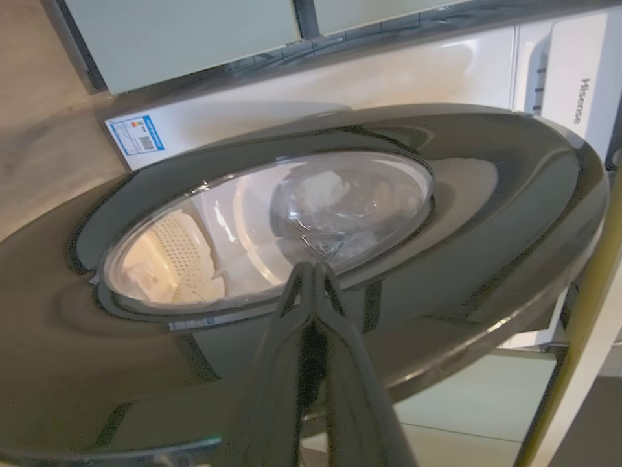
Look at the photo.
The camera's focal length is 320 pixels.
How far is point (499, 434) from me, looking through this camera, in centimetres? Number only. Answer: 84.9
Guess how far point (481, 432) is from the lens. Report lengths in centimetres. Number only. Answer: 86.9
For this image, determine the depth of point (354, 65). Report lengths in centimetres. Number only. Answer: 41.7
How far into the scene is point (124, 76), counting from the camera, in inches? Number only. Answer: 20.7
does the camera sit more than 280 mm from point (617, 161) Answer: yes
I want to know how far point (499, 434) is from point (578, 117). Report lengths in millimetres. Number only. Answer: 845
